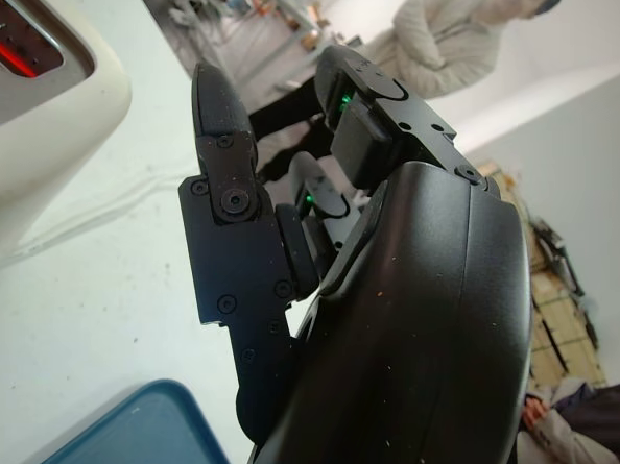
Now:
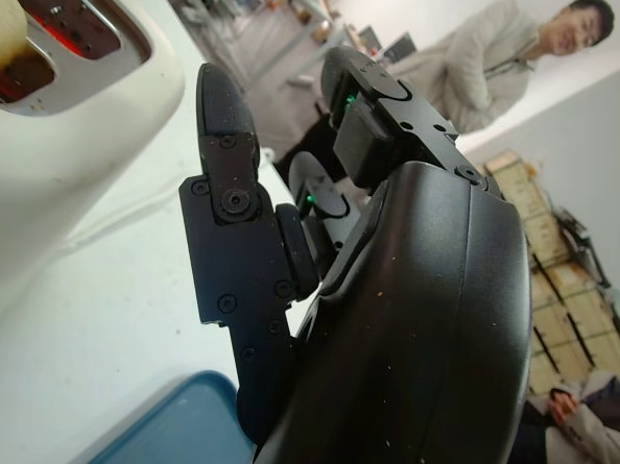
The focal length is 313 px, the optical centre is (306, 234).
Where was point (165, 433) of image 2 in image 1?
[116, 441]
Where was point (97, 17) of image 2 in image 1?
[41, 34]
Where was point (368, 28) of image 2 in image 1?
[357, 38]
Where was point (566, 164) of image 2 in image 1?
[542, 175]
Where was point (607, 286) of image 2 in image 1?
[581, 294]
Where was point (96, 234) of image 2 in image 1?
[52, 239]
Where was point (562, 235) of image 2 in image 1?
[538, 244]
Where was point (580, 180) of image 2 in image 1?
[556, 192]
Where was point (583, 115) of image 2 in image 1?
[560, 129]
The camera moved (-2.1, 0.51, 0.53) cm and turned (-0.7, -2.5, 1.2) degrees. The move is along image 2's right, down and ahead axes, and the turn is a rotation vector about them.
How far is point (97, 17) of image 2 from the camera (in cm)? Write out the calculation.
Same point in image 1: (41, 34)
Lens distortion: too large to triangulate
Depth by eye ≈ 12.0 cm
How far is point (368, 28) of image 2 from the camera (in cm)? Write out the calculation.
Same point in image 1: (357, 38)
Lens distortion: small
Corrected for the turn = (357, 38) rotated by (0.7, 2.5, -1.2) degrees = (367, 30)
Parallax in y = 30 − 28 = 2 px, too small to triangulate
Depth by eye ≈ 301.3 cm
